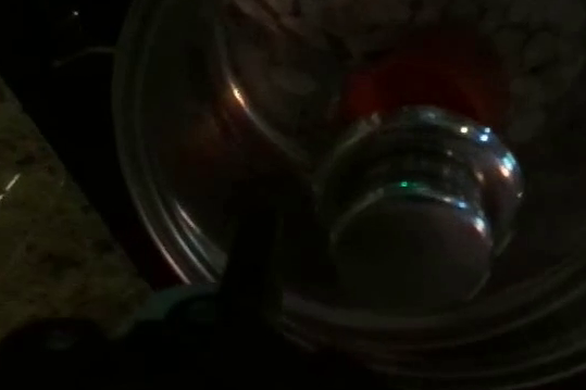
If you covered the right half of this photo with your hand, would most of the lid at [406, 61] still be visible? No
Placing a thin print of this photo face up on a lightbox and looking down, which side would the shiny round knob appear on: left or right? Right
